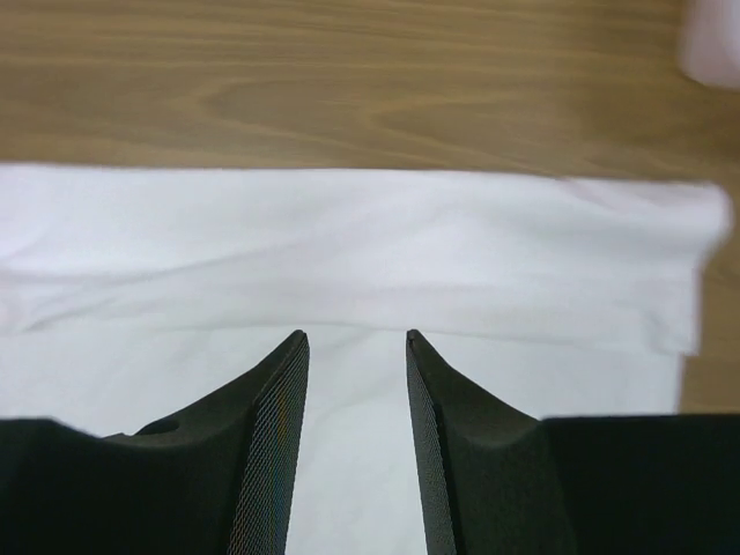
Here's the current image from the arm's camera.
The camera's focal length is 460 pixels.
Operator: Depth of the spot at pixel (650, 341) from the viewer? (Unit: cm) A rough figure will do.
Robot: Approx. 28 centimetres.
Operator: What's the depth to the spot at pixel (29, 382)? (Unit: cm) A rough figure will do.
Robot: Approx. 32 centimetres.
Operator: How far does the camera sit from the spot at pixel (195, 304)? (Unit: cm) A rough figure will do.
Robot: Approx. 30 centimetres.
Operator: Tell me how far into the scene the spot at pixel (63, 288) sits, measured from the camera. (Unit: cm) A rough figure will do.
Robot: Approx. 30 centimetres.
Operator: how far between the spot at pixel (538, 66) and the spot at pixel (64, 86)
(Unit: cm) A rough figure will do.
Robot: Approx. 30 centimetres.
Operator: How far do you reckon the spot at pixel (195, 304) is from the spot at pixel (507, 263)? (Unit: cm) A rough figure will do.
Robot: Approx. 20 centimetres.
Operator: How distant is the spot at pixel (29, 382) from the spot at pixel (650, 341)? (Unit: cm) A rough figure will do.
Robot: Approx. 42 centimetres.
